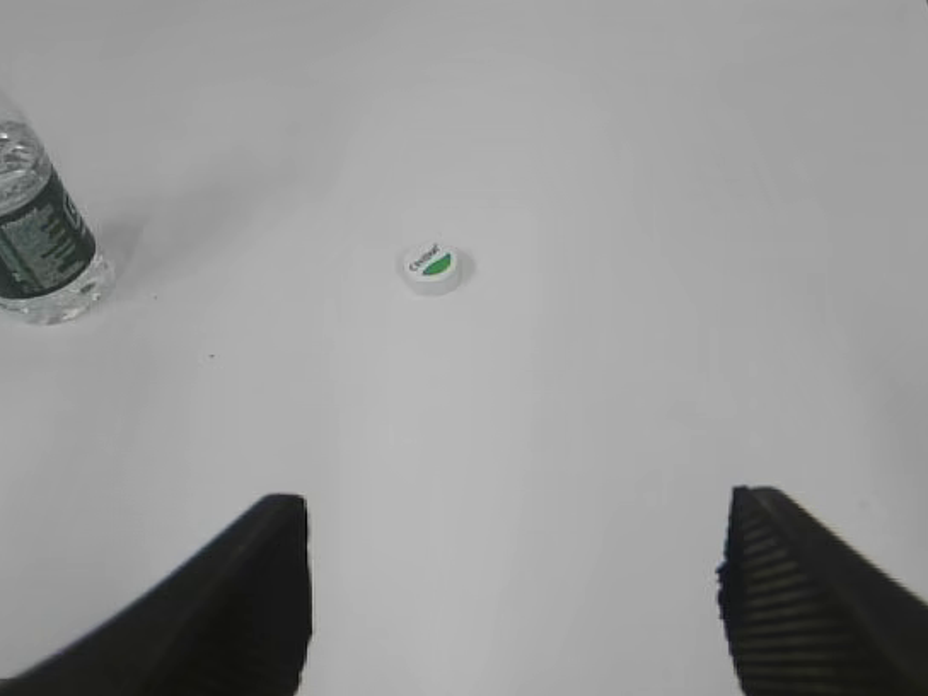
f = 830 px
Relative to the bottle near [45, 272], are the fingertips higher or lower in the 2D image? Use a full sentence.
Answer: In the 2D image, the fingertips appear lower than the bottle near [45, 272].
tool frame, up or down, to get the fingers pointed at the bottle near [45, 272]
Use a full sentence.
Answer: To aim directly at the bottle near [45, 272], the end effector must shift, in its own frame, down.
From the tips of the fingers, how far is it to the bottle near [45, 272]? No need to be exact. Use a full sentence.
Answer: The gap from the gripper tips to the bottle near [45, 272] is around 0.39 m.
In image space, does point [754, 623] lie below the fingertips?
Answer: Yes.
